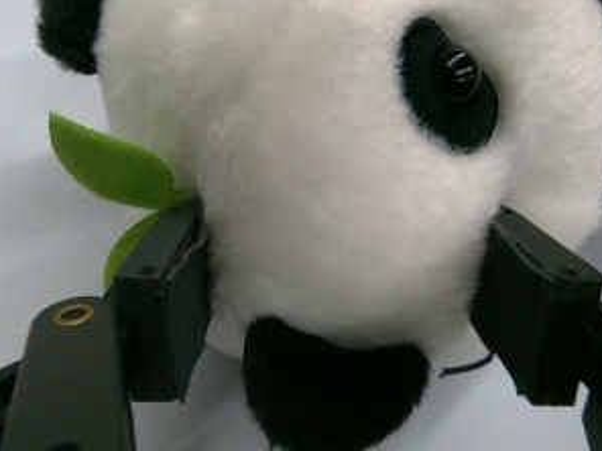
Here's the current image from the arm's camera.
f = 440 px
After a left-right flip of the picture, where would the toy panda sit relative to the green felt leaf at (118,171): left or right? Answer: left
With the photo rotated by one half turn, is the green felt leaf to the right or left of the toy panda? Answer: right
